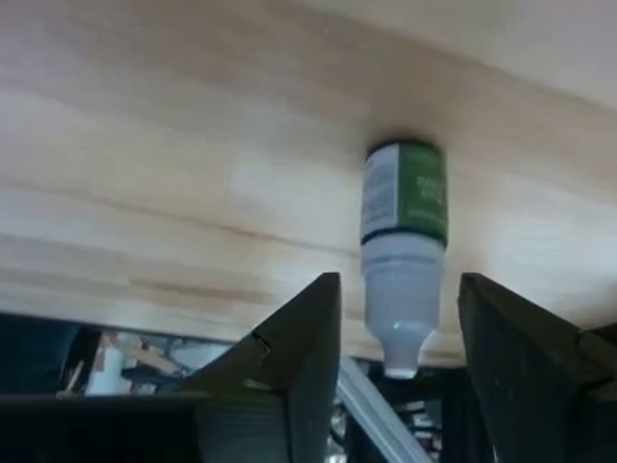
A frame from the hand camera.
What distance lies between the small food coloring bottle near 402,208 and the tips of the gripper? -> 0.025 m.
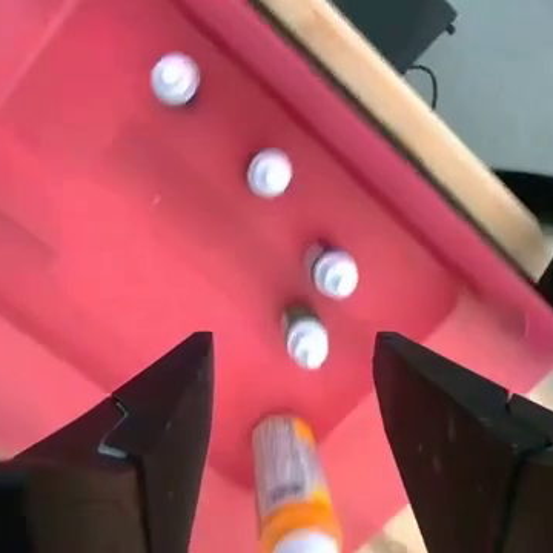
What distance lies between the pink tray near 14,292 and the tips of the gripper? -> 0.191 m.
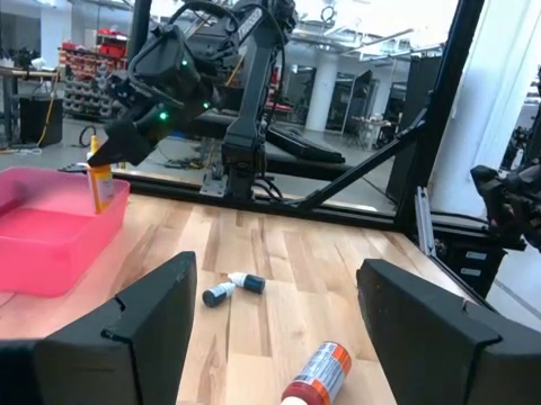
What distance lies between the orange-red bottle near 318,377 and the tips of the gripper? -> 0.214 m.
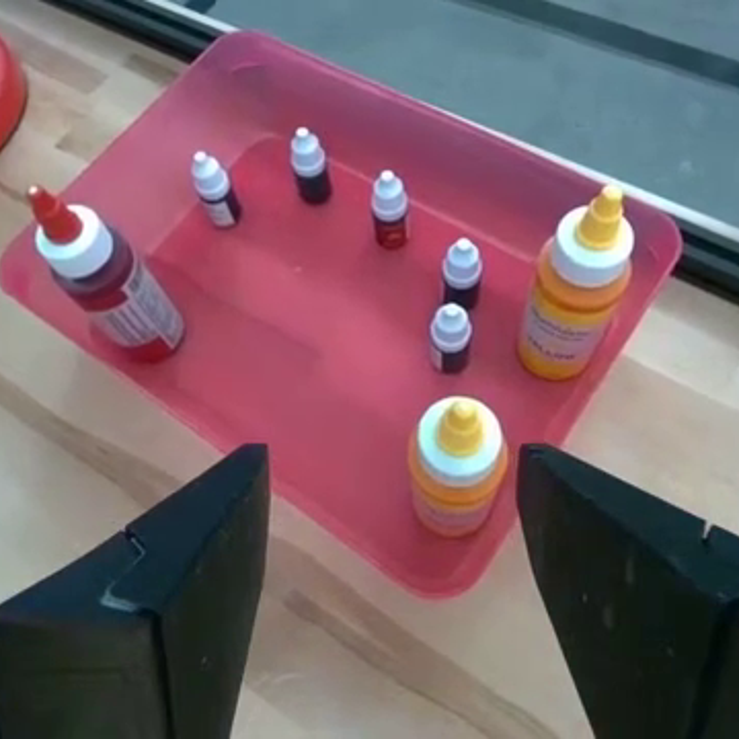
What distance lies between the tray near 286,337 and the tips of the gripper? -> 0.245 m.
